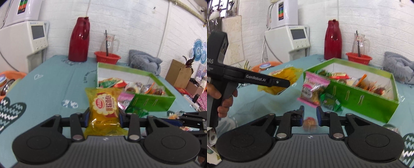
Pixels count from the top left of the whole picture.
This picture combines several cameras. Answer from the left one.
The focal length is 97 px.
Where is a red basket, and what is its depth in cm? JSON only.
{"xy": [107, 57], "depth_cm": 56.3}
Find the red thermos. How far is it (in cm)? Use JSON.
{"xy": [78, 40], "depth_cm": 52.6}
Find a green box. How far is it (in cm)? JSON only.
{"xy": [152, 104], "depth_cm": 27.5}
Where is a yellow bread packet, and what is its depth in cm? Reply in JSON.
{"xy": [104, 107], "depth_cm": 13.2}
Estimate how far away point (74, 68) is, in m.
0.49
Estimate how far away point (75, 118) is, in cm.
8.8
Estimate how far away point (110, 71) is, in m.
0.43
